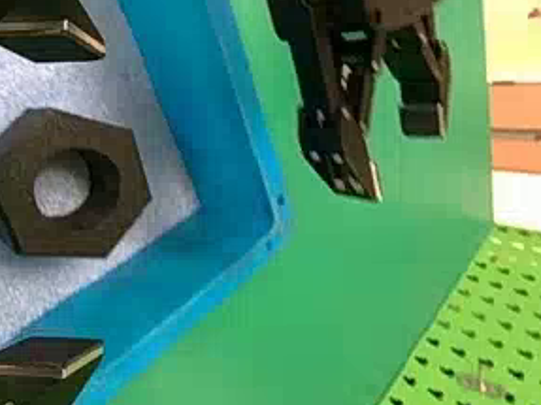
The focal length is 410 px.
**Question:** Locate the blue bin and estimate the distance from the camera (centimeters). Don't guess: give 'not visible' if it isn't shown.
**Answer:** (x=181, y=74), 30.3 cm

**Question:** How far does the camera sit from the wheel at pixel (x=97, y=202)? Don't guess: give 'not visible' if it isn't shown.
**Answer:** not visible

